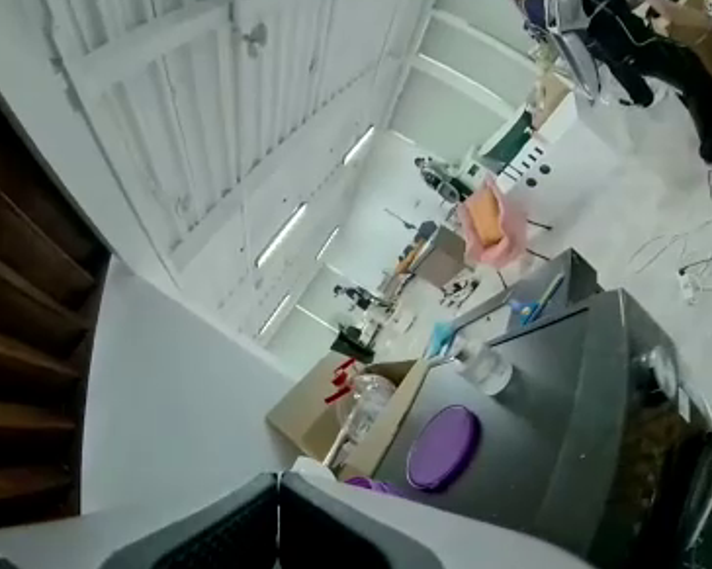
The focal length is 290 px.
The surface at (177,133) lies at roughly 1.62 m from the camera.
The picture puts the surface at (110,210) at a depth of 1.14 m.
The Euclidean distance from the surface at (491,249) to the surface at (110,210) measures 3.19 m.
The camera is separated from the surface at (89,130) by 0.84 m.
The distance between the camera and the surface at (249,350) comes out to 1.54 m.
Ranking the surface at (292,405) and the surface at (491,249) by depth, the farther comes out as the surface at (491,249).
